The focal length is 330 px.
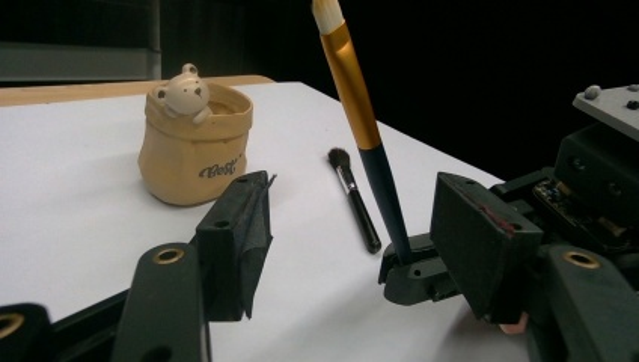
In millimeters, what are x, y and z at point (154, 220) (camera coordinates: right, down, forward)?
(-121, 29, 238)

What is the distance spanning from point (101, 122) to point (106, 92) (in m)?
0.137

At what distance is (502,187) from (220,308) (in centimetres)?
16.9

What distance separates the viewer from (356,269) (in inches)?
9.72

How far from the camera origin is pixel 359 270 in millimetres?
247

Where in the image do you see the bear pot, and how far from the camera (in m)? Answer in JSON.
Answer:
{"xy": [195, 142], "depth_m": 0.229}

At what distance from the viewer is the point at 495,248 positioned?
7.2 cm

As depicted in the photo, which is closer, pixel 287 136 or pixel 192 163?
pixel 192 163

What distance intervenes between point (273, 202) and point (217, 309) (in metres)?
0.216

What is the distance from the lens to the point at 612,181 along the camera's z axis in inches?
5.61

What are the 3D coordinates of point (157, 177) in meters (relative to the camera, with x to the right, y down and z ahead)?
(-0.121, -0.003, 0.242)

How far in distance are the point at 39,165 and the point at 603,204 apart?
37.0 cm

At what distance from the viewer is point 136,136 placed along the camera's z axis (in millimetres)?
327

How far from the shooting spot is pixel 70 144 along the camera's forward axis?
0.954ft

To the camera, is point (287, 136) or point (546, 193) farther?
point (287, 136)

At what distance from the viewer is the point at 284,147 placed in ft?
1.261

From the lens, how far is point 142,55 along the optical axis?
1.567 meters

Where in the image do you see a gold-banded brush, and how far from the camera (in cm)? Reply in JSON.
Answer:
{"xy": [354, 113], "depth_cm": 8.7}

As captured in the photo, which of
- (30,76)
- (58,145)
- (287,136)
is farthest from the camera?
(30,76)
